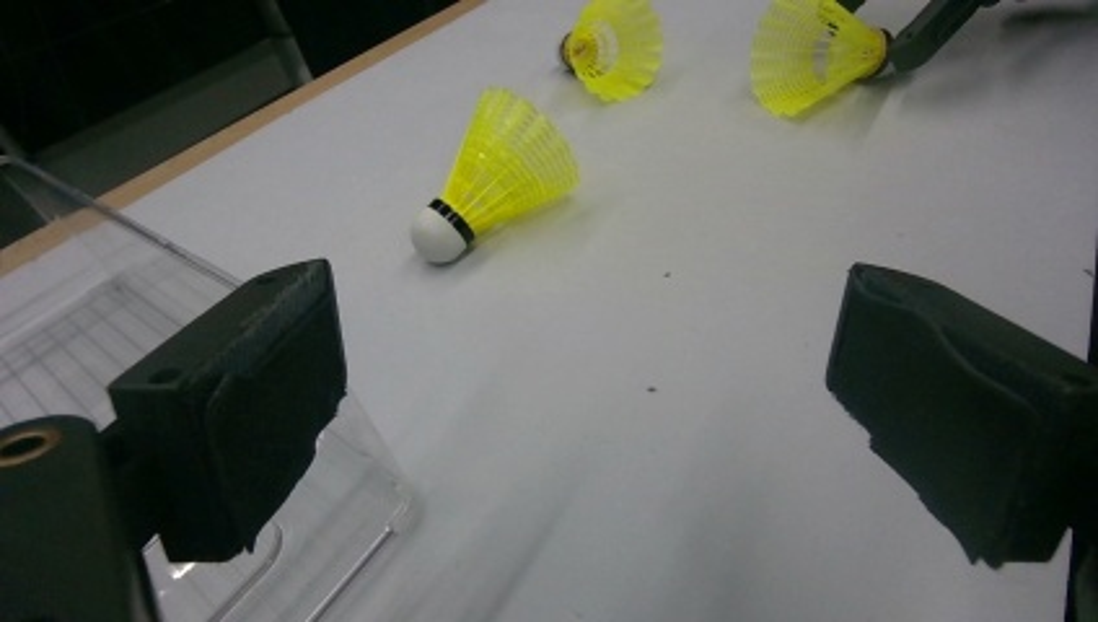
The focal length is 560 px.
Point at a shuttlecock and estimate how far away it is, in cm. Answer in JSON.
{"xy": [612, 45], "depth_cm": 37.1}
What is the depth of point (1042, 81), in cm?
30.5
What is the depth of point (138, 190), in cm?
43.3
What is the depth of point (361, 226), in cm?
31.2
